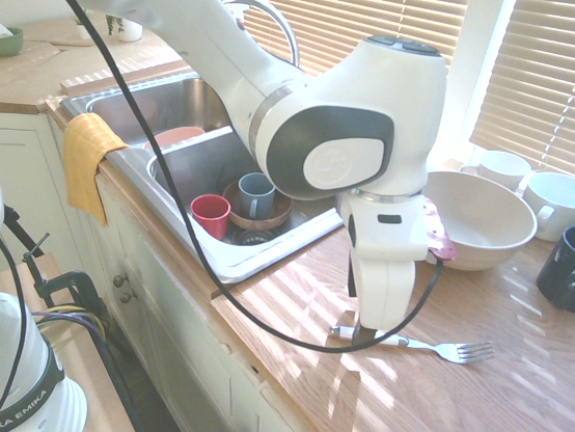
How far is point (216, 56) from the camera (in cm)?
38.1
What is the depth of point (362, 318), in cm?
39.2
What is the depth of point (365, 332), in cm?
46.5
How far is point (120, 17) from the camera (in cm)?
29.2
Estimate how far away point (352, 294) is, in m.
0.56
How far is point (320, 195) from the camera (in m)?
0.34
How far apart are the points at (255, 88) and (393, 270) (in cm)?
20.9
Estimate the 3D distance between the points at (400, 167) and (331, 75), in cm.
10.5
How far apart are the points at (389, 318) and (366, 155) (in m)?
0.16
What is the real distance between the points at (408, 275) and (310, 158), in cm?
14.8
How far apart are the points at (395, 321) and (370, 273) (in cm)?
5.7
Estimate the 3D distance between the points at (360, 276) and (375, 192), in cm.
7.9
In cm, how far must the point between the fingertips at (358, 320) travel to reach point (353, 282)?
4.8
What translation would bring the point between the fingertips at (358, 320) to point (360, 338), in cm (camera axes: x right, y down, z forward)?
-1.4, 0.2, -5.9
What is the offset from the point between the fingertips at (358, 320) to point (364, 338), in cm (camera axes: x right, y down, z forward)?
-0.9, 0.2, -6.0
